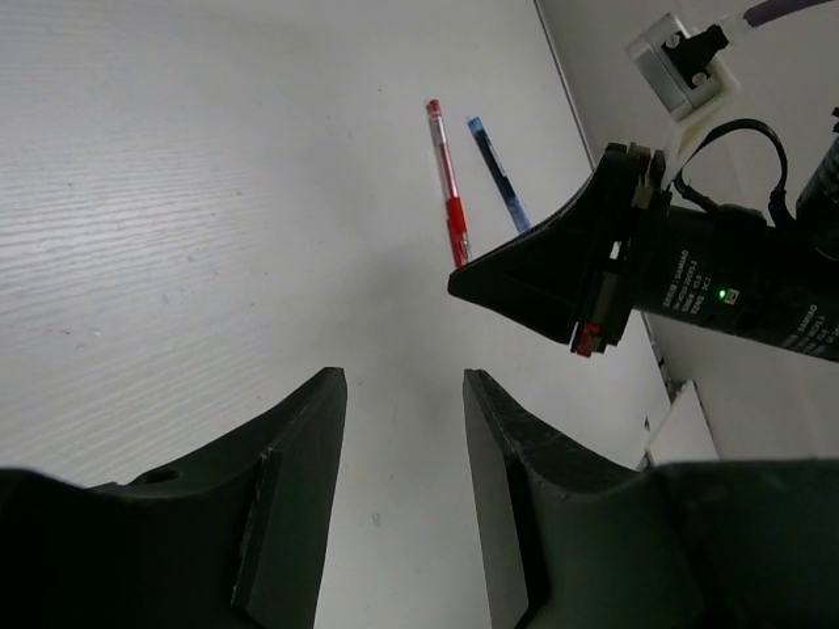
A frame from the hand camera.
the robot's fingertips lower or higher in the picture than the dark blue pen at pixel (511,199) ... lower
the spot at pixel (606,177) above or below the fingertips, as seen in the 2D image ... above
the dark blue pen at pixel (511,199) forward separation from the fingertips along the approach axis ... 30.8 cm
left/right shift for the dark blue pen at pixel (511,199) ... 9.0 cm right
